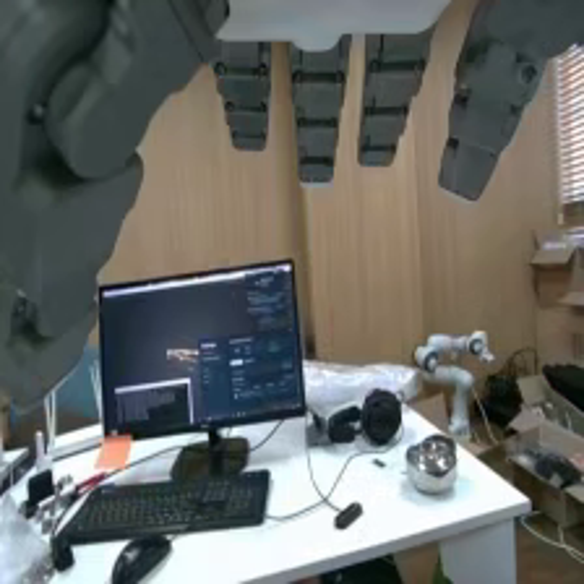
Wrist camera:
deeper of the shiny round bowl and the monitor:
The monitor.
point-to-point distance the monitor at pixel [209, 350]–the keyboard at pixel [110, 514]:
36.6 centimetres.
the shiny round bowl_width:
10.0 centimetres.
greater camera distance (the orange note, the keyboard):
The orange note.
